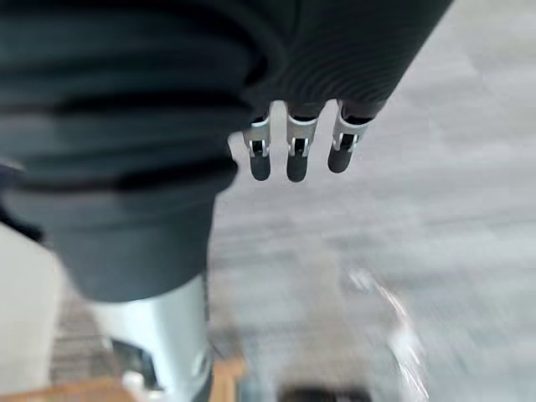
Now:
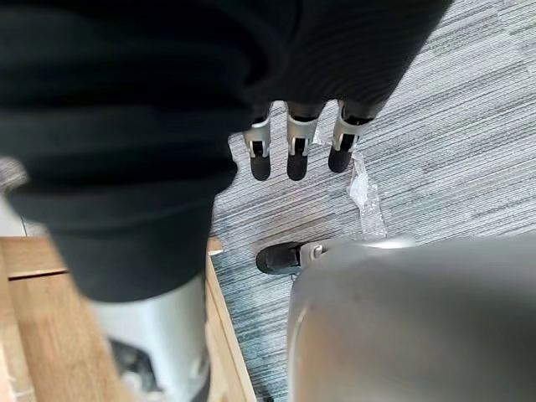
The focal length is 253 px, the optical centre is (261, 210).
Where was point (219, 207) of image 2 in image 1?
[269, 334]
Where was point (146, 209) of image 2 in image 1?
on the gripper
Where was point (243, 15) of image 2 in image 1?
on the gripper
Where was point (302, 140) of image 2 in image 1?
on the gripper
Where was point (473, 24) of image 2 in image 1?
out of view
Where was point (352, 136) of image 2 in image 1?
on the gripper
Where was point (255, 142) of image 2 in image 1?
on the gripper
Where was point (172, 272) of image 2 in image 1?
on the gripper
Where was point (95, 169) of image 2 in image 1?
on the gripper
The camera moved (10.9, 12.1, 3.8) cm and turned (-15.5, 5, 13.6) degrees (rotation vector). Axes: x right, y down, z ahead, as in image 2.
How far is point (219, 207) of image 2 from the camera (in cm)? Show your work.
Match in image 1: (269, 334)
Lens distortion: small
With the camera's turn undone = (269, 334) rotated by (15.5, -5, -13.6) degrees = (266, 255)
Shift in y = 255 - 207 = 48 px
Pixels from centre = 255 - 210 = 45 px
Depth = (focal length * move down - pixels from centre * move ahead) / shift = (253 * 12.1 - 45 * 3.8) / 48 = (3061.3 - 171) / 48 = 2890.3 / 48 = 60.2 cm
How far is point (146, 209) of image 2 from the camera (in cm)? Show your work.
Match in image 1: it moves with the camera, so can't triangulate
Depth by eye: about 5.8 cm
